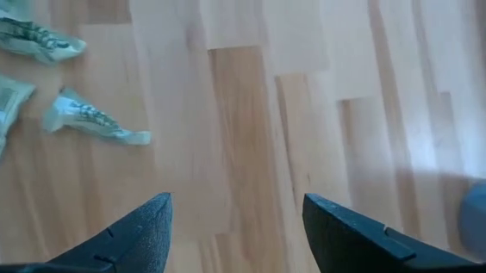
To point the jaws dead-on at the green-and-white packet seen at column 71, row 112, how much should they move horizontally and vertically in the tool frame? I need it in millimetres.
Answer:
84 to the left / 26 up
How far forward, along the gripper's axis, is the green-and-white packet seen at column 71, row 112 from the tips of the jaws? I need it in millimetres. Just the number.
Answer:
47
